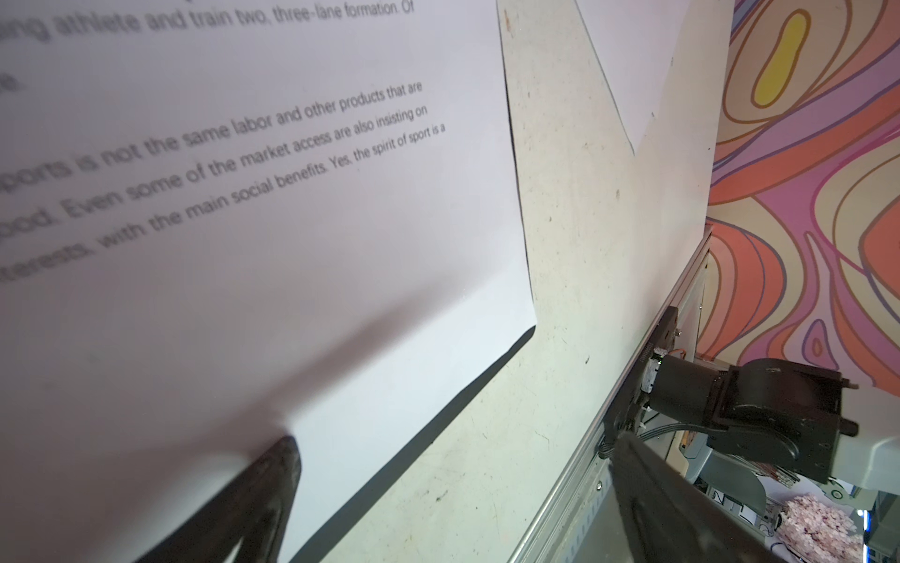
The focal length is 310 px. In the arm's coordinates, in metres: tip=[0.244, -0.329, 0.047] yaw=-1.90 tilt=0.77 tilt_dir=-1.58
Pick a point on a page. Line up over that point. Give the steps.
Page: at (264, 270)
Where the gripper would land: (385, 401)
Error right in the image: about -0.035 m
Error up in the image: about 0.053 m
Image right, in the arm's axes = (cos(yaw), sin(yaw)) = (cos(-1.90), sin(-1.90)) = (-0.323, -0.946)
Image up, in the arm's axes = (-sin(yaw), cos(yaw)) = (0.946, -0.323)
Move = error right * image right + error up * image up = -0.035 * (-0.323, -0.946) + 0.053 * (0.946, -0.323) = (0.061, 0.016) m
Goal = tip + move = (0.244, -0.329) + (0.061, 0.016) = (0.305, -0.313) m
Length of the move = sqrt(0.061^2 + 0.016^2) = 0.063 m
Lined up before moving (within 0.02 m)? 0.063 >= 0.02, so no
